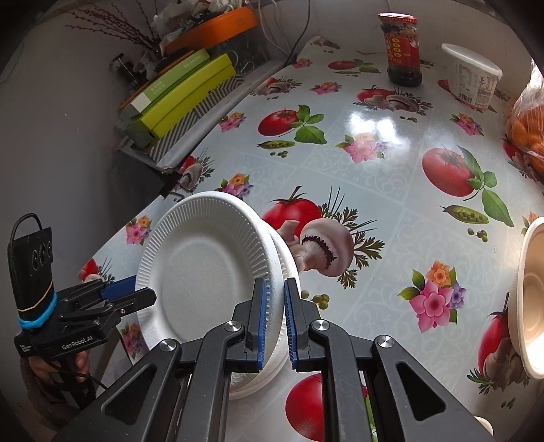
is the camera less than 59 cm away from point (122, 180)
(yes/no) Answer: no
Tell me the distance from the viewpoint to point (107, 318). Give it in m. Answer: approx. 0.124 m
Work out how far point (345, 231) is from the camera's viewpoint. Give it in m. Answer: approx. 0.178 m
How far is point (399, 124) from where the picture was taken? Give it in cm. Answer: approx. 20.7 cm
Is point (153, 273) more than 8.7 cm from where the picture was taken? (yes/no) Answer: yes
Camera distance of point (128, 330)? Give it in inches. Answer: approx. 8.8 in
